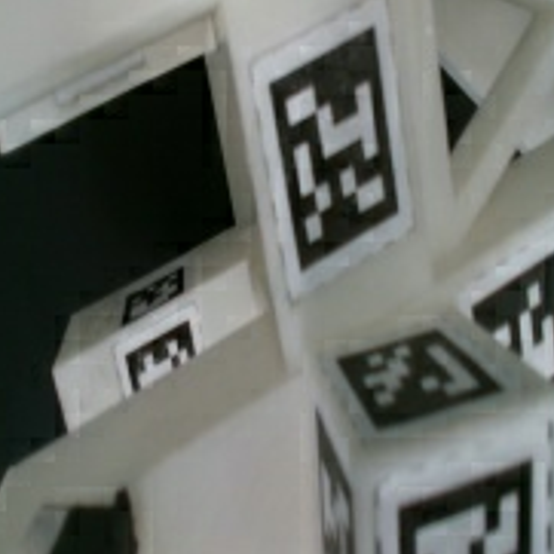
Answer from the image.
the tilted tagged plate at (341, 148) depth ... 9.1 centimetres
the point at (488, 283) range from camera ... 9.7 centimetres
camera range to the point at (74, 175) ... 19.5 centimetres
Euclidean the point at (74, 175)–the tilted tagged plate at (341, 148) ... 13.8 centimetres
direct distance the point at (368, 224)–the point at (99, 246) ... 13.8 centimetres
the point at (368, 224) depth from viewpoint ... 9.4 centimetres
